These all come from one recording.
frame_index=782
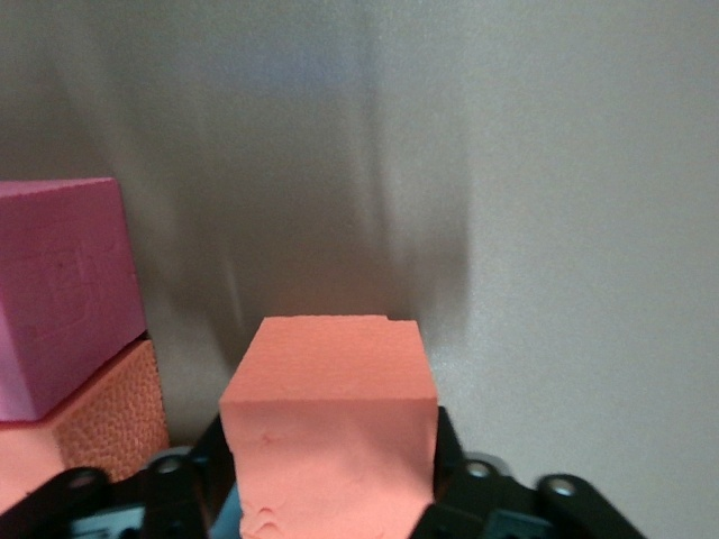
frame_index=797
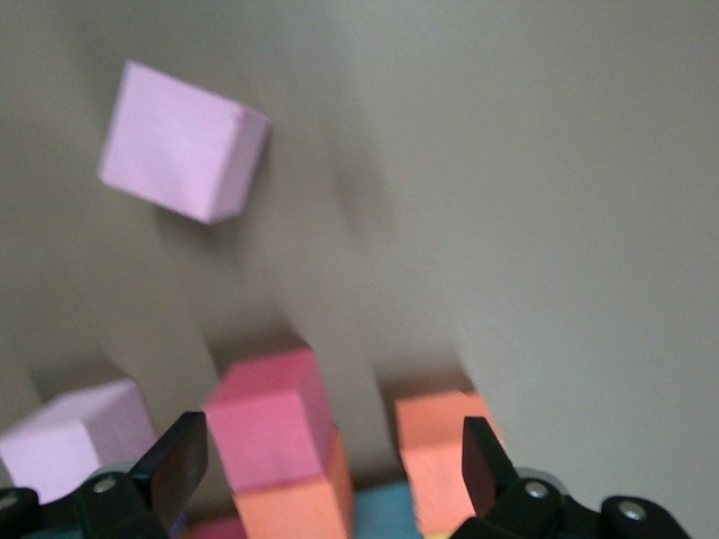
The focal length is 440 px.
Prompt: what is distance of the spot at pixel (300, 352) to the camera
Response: ~0.306 m.

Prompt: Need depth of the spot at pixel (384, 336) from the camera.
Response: ~0.304 m.

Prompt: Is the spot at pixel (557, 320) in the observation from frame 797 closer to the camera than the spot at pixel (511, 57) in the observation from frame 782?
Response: No.

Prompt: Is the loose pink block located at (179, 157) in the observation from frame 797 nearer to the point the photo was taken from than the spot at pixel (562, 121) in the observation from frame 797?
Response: Yes.

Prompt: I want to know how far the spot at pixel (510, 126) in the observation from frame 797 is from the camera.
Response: ~0.272 m.

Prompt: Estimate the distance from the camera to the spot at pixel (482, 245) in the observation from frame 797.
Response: ~0.288 m.

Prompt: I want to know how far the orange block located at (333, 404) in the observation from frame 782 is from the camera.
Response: ~0.114 m.

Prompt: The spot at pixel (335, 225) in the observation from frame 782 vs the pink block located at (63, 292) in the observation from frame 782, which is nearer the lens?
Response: The pink block located at (63, 292) in the observation from frame 782.

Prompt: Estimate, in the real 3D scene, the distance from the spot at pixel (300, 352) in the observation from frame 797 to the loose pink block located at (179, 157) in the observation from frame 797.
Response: ~0.150 m.

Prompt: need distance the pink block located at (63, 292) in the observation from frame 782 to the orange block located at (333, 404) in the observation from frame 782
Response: ~0.086 m.

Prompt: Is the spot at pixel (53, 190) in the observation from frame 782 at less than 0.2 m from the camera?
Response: Yes.

